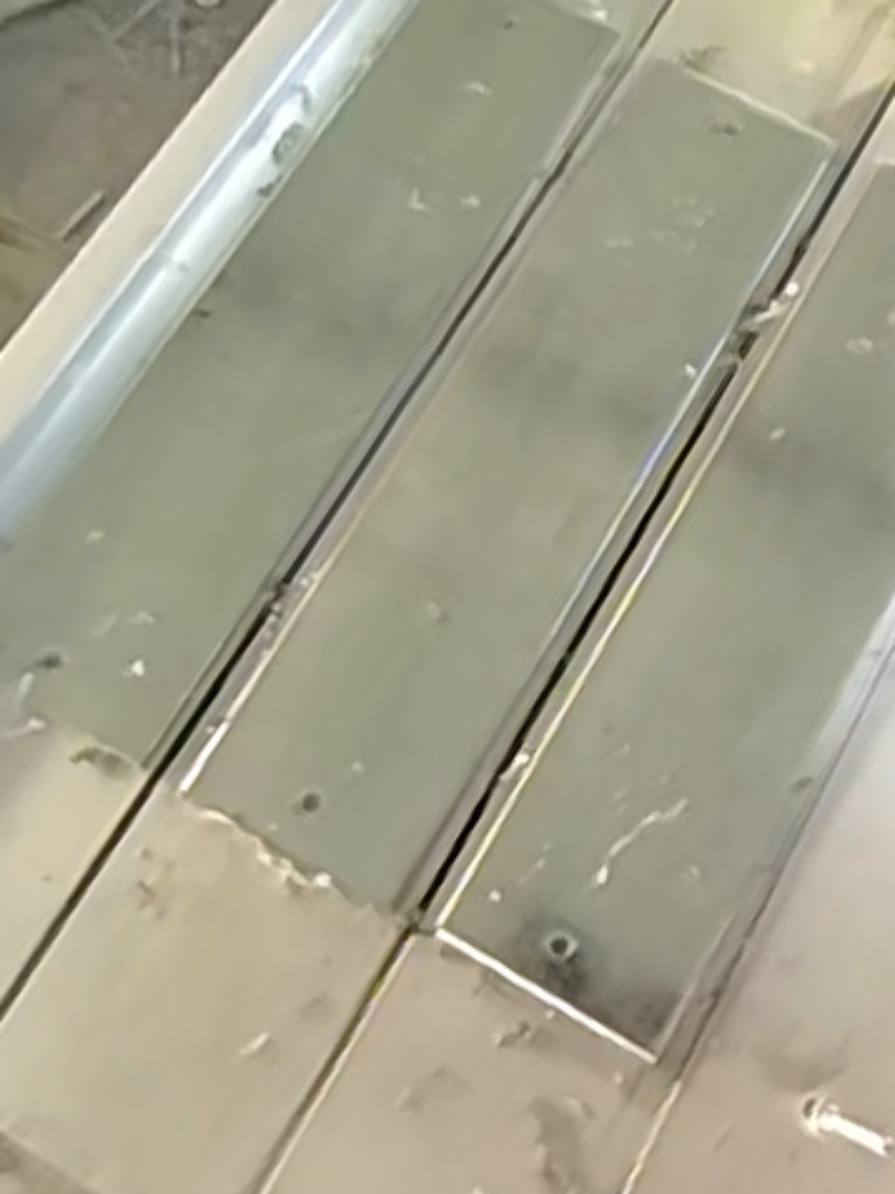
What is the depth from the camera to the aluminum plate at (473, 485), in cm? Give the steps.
Opposite edges: (736, 95), (295, 857)
Physical size across the line of sight ≈ 23.0 cm
Size in the image = √((736 − 295)² + (857 − 95)²) = 880 px
Focal length ≈ 1540 px
Depth = focal length × physical size ÷ size in the image = 1540 × 23.0 ÷ 880 = 40.2 cm
